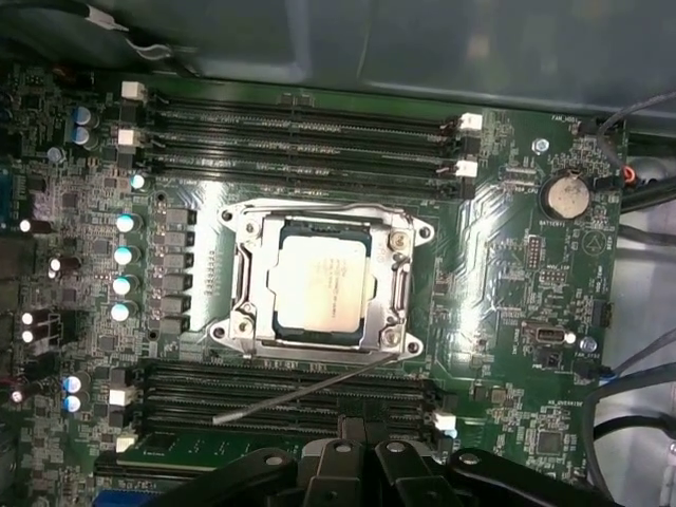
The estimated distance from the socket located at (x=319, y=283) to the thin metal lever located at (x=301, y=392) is 6 cm.
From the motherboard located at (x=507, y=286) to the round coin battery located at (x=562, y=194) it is 5 cm.
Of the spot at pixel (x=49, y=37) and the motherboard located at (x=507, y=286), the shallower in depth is the spot at pixel (x=49, y=37).
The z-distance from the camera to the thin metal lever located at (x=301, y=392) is 20 cm.
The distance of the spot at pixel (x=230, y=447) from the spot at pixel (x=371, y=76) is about 18 cm.
